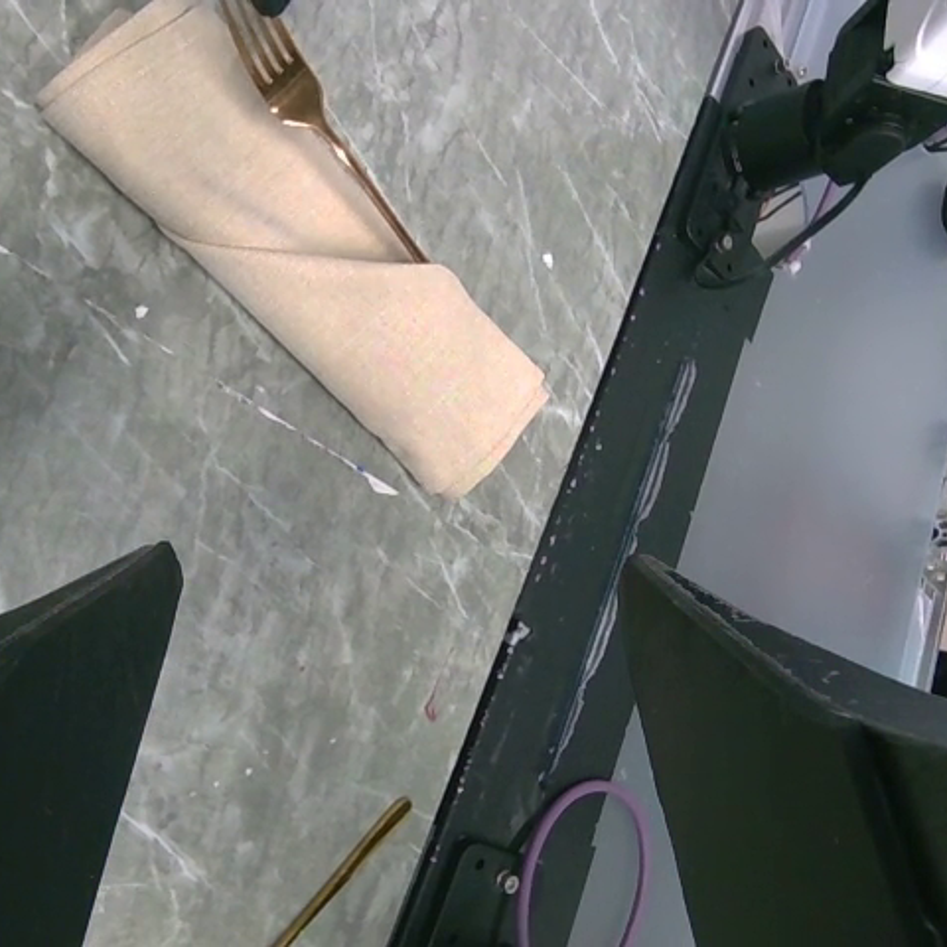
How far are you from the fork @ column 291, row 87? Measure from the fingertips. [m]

0.240 meters

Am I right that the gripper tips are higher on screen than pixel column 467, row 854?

yes

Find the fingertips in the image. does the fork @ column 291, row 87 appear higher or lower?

higher

